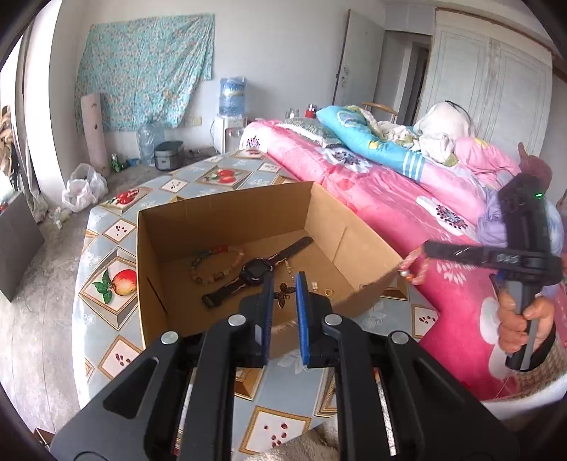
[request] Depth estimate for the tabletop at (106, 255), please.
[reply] That's 12.3 inches.
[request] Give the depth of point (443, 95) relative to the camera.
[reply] Somewhere near 67.8 inches.
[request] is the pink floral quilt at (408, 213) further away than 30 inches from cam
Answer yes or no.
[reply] No.
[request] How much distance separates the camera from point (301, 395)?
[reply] Roughly 8.1 inches.
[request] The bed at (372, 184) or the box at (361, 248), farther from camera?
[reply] The bed.
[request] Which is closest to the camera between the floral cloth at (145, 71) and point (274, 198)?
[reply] Looks like point (274, 198).
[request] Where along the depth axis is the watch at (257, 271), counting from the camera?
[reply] Somewhere near 13.3 inches.
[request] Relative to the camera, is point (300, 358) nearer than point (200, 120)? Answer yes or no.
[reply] Yes.
